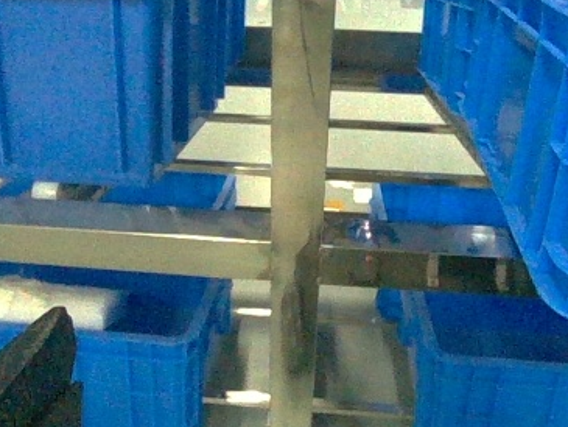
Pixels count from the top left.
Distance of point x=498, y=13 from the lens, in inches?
Somewhere near 22.3 inches.
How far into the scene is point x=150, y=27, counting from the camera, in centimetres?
It's about 48.0 centimetres away.
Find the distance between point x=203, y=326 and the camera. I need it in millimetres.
It's roughly 778 millimetres from the lens.
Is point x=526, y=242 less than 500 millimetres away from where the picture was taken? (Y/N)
Y
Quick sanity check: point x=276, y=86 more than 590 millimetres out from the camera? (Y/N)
N
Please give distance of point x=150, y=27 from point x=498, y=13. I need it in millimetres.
About 316 millimetres apart.
